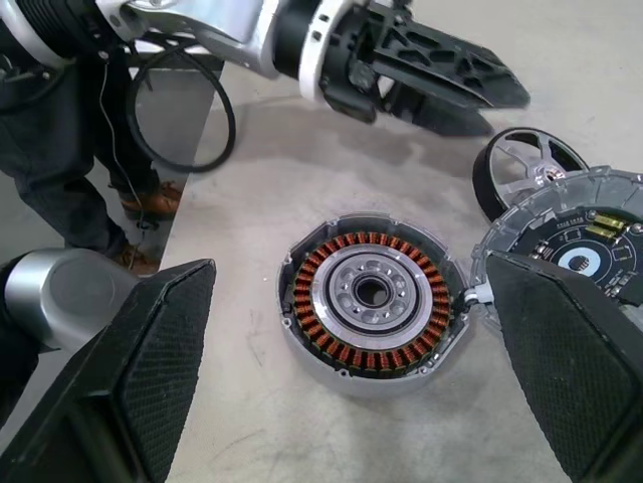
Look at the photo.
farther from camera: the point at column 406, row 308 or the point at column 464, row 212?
the point at column 464, row 212
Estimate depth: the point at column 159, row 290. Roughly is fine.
3 inches
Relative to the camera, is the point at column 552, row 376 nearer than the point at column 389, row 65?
yes
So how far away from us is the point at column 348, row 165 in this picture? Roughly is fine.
11 inches
